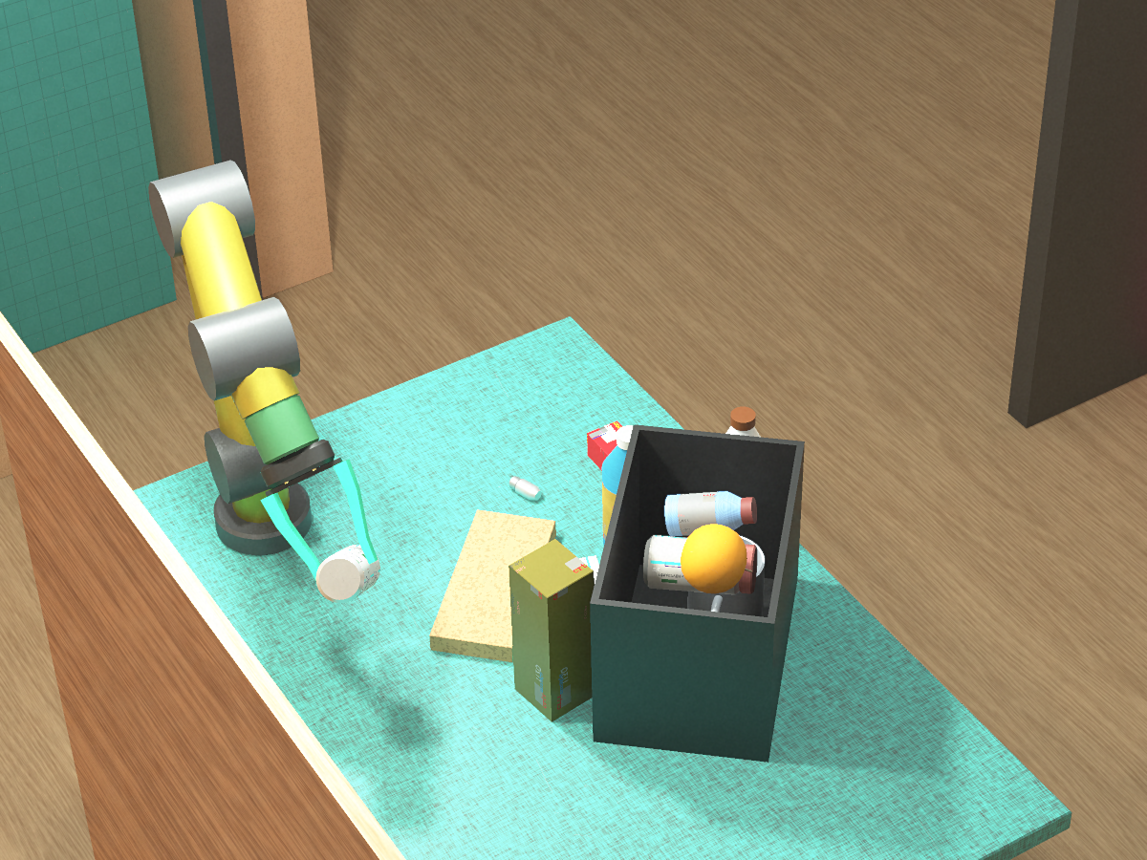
the spot at (1038, 700) z-depth	13.7 feet
the bottle at pixel (707, 511) z-depth	9.7 feet
further back: the plug at pixel (525, 488) or the can at pixel (346, 574)	the plug
the box at pixel (551, 629) z distance from camera	9.5 feet
the spot at (713, 581) camera range	9.5 feet
true distance the bottle at pixel (707, 511) to the box at pixel (551, 629)	0.7 feet
the spot at (493, 607) depth	10.2 feet
sensor-to-spot at (675, 715) distance	9.6 feet
